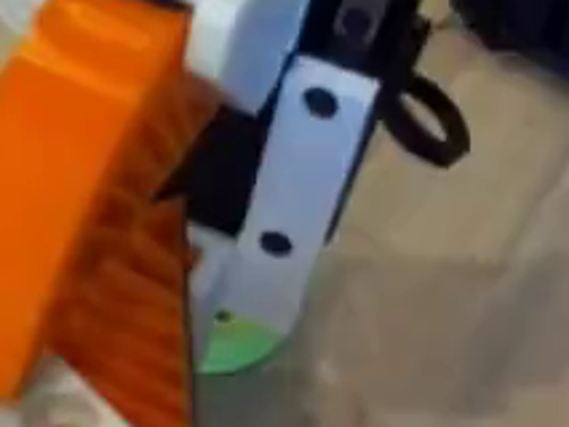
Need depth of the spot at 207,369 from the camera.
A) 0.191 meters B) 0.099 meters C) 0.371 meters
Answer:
C
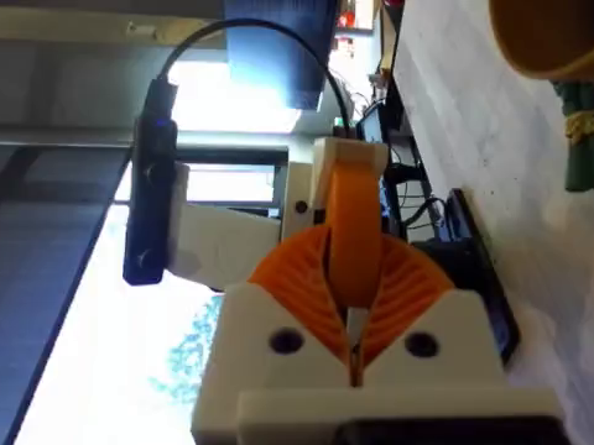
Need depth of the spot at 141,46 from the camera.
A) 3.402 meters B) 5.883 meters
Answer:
A
